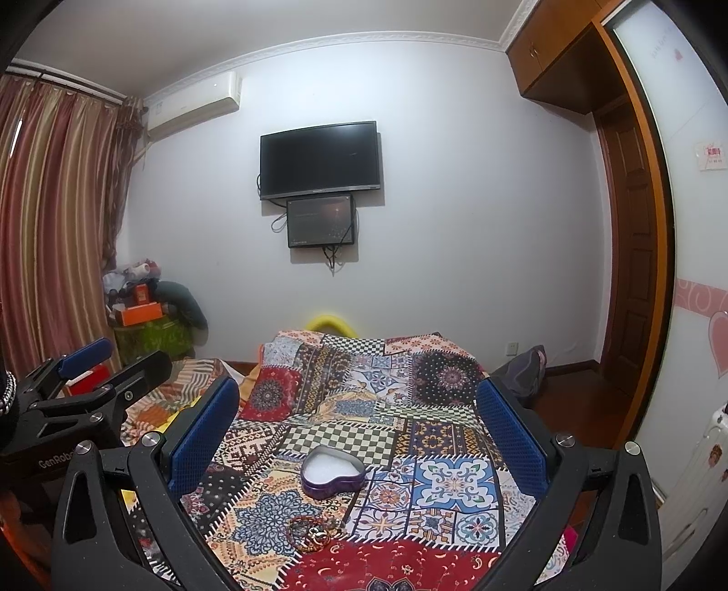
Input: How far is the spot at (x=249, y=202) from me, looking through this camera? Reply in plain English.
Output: The depth of the spot at (x=249, y=202) is 165.8 cm.
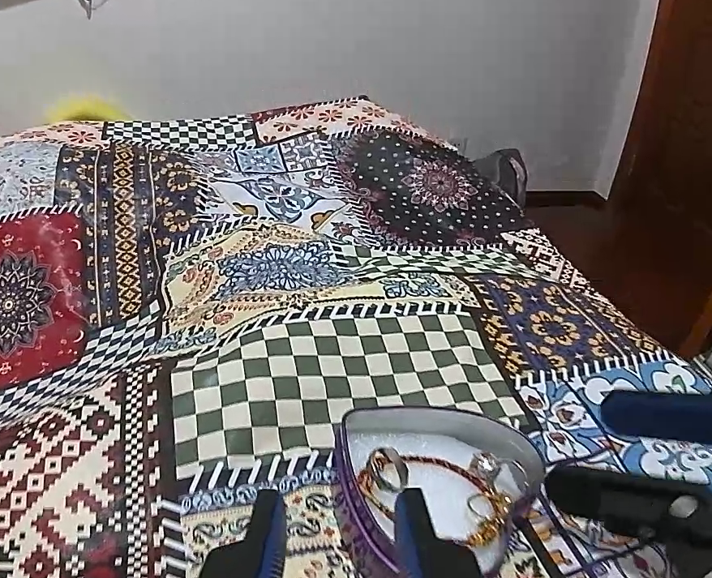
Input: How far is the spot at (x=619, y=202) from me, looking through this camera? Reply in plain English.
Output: The depth of the spot at (x=619, y=202) is 200.9 cm.
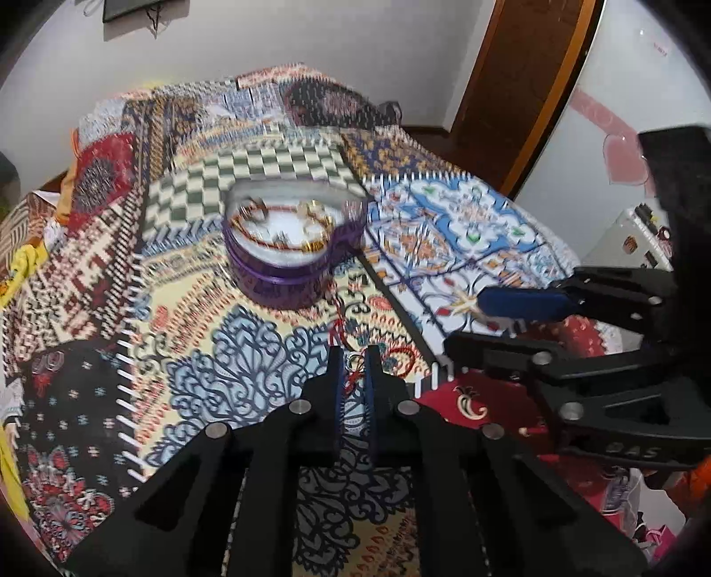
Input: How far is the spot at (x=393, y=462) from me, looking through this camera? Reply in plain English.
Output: The depth of the spot at (x=393, y=462) is 6.7 cm.
